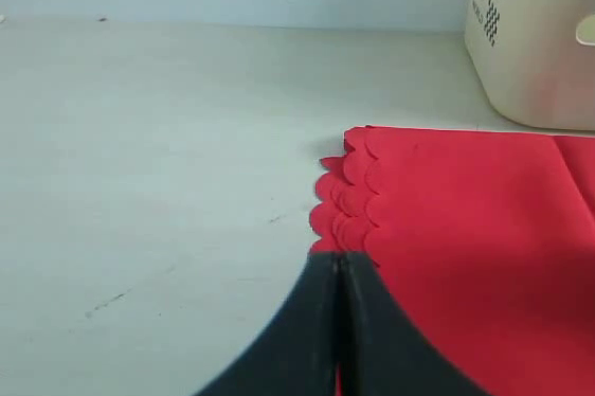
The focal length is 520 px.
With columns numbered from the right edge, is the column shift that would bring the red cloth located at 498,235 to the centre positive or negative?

Positive.

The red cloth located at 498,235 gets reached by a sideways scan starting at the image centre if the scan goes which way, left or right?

Right.

